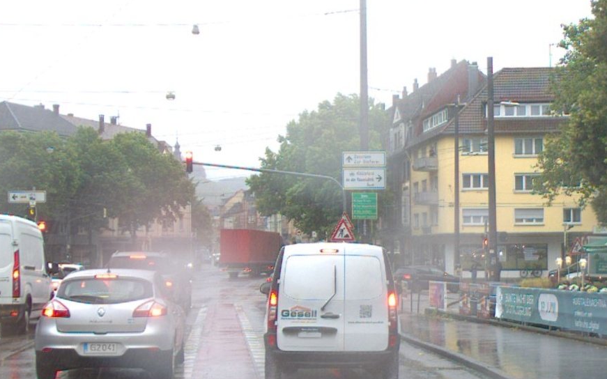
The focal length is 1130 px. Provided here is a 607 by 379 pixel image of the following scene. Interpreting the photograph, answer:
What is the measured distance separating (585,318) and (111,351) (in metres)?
9.71

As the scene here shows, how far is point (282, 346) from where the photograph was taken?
13.8 metres

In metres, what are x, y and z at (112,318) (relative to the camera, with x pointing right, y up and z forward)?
(-2.43, -1.58, 14.60)

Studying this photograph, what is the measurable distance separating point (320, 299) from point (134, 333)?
256cm

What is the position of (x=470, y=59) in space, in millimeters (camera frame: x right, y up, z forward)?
(6669, 4971, 45049)

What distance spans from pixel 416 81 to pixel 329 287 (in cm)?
3226

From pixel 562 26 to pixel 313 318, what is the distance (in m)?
58.4

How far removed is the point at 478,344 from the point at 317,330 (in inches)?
1265

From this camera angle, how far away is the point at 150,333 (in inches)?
577

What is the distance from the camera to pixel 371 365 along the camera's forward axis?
538 inches

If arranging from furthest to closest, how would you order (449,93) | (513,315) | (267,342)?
(449,93), (513,315), (267,342)

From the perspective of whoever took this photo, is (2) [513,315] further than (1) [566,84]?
No

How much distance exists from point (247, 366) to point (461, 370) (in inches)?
157

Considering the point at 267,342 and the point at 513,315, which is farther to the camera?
the point at 513,315

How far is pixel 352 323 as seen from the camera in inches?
542

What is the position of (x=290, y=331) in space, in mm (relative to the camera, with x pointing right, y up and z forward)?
(-161, -1645, 13746)

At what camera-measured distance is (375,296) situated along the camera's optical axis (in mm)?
13794

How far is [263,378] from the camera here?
13765 mm

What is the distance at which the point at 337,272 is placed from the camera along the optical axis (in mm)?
13847

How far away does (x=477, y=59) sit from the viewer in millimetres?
44972

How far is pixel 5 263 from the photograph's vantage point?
2415 cm

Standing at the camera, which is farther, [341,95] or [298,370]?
[341,95]

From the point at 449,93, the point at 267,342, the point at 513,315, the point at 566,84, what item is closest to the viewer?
the point at 267,342
